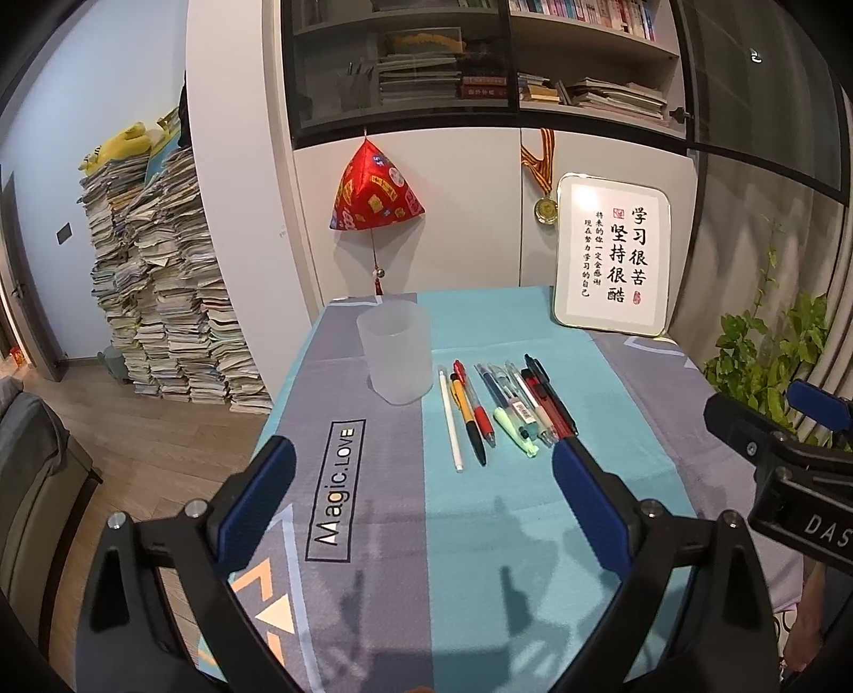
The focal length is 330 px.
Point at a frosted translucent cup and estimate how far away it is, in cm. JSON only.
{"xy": [395, 356], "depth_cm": 33.2}
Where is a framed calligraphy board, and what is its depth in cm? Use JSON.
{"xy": [613, 256], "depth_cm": 43.2}
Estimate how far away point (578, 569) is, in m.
0.19
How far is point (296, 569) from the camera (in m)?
0.21
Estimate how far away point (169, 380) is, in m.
1.10
